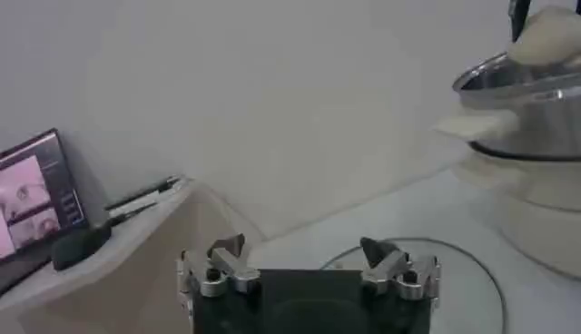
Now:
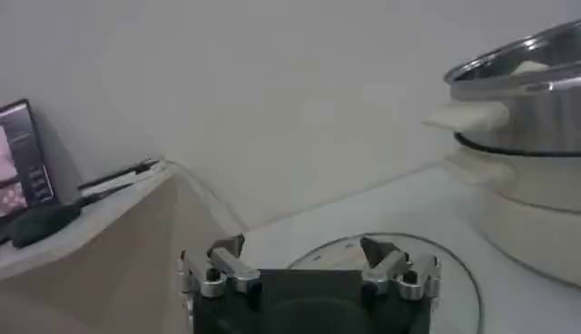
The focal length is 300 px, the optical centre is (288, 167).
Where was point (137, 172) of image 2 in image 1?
[160, 191]
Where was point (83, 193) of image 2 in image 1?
[111, 214]
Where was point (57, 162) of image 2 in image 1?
[85, 185]
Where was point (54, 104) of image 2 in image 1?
[80, 131]
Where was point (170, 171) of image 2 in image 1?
[191, 188]
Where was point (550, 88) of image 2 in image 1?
[559, 96]
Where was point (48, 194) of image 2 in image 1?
[79, 217]
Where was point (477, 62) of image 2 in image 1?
[485, 66]
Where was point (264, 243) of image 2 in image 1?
[285, 253]
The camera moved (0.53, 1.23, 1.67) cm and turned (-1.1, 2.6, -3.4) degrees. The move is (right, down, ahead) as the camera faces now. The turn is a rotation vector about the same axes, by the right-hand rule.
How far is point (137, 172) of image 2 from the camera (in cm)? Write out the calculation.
Same point in image 1: (160, 191)
Lens distortion: small
Without the rotation = (160, 191) rotated by (1.1, -2.6, 3.4) degrees = (143, 177)
Shift in x = 143 − 137 = 6 px, too small to triangulate
Estimated depth ≈ 62.6 cm
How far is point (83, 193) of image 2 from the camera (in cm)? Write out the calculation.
Same point in image 1: (111, 214)
Lens distortion: small
Without the rotation = (111, 214) rotated by (1.1, -2.6, 3.4) degrees = (90, 198)
Shift in x = 90 − 83 = 7 px, too small to triangulate
Estimated depth ≈ 62.1 cm
